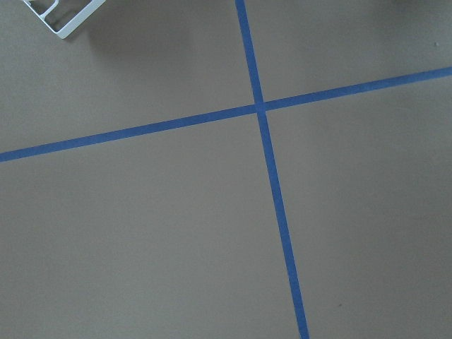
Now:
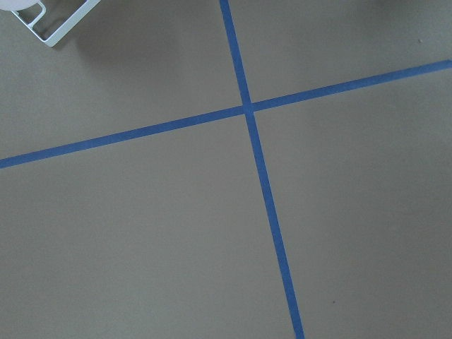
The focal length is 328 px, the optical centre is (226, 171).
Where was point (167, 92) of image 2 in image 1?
[179, 89]
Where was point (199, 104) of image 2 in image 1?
[211, 102]
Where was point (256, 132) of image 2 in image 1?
[267, 131]
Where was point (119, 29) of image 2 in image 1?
[132, 23]
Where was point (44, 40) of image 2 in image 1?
[56, 32]
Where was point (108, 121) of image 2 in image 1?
[118, 115]
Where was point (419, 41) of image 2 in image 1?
[435, 44]
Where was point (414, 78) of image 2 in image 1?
[428, 81]
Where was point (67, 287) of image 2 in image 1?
[72, 282]
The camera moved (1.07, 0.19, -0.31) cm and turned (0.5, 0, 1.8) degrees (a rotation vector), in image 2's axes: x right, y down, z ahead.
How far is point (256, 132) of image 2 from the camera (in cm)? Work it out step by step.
Match in image 1: (267, 131)
Lens distortion: small
With the camera's turn undone = (267, 131) rotated by (-0.5, 0, -1.8) degrees = (266, 133)
Shift in x = 266 − 256 = 10 px
Pixels from centre = 266 − 226 = 40 px
Depth = (focal length × move right − pixels from centre × move ahead) / shift = (328 × 1.07 − 40 × (-0.31)) / 10 = (350.96 − (-12.4)) / 10 = 363.36 / 10 = 36.3 cm
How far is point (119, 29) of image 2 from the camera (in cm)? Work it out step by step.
Match in image 1: (132, 23)
Lens distortion: small
With the camera's turn undone = (132, 23) rotated by (-0.5, 0, -1.8) degrees = (128, 29)
Shift in x = 128 − 119 = 9 px, too small to triangulate
Depth ≈ 37.4 cm
